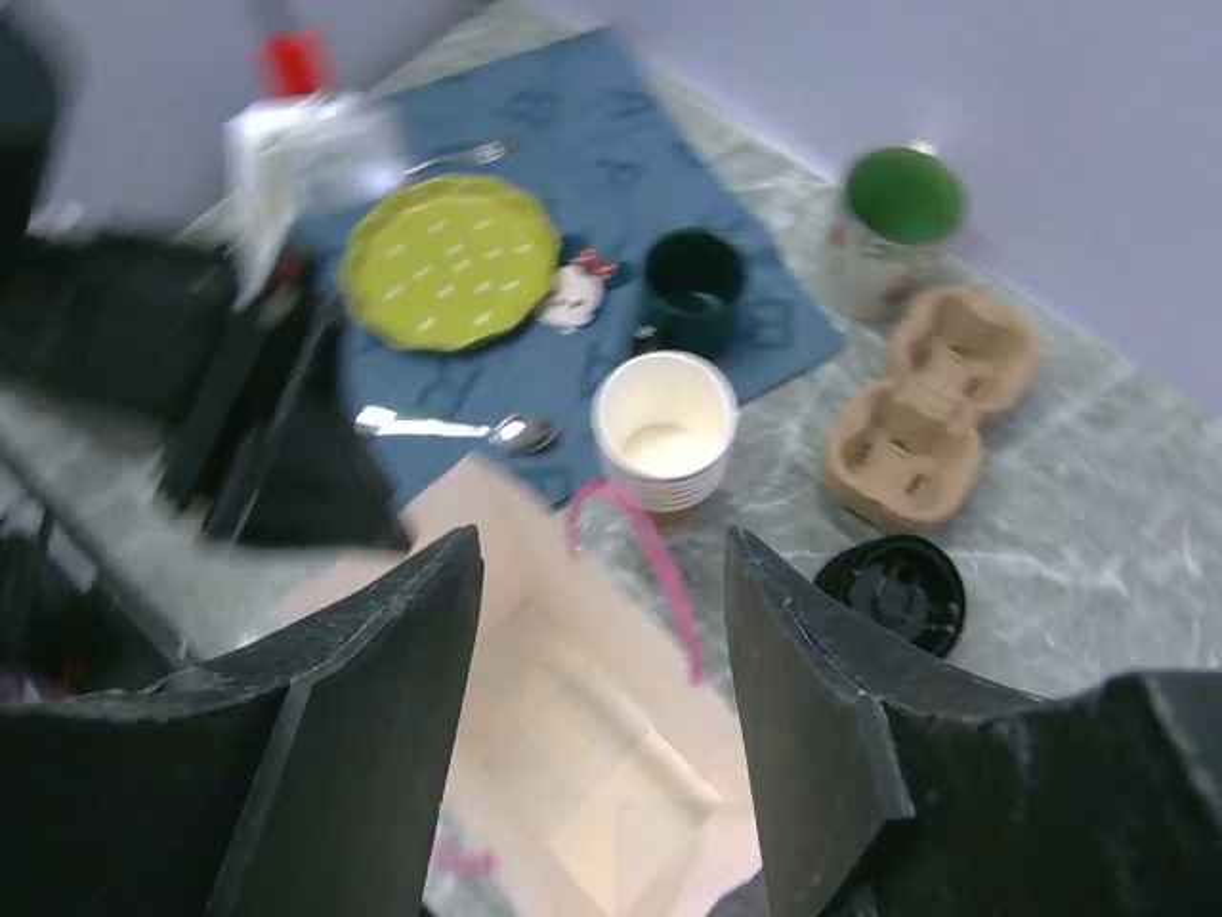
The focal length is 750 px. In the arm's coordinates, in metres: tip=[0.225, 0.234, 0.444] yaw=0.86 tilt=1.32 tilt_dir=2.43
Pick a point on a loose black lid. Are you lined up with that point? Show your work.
Loose black lid: at (892, 595)
Where the gripper would land if it went straight down: (630, 736)
Gap right in the picture ~ 0.181 m
Gap up in the picture ~ 0.086 m
Picture right, in the arm's axes = (cos(yaw), sin(yaw)) = (cos(0.86), sin(0.86)) = (0.652, 0.758)
Picture up, in the arm's axes = (-sin(yaw), cos(yaw)) = (-0.758, 0.652)
Move = gap right * picture right + gap up * picture up = 0.181 * (0.652, 0.758) + 0.086 * (-0.758, 0.652) = (0.053, 0.193) m
New position = tip + move = (0.225, 0.234) + (0.053, 0.193) = (0.278, 0.427) m
Length of the move = sqrt(0.053**2 + 0.193**2) = 0.200 m
Lined up (within 0.02 m)? 0.200 >= 0.02, so no
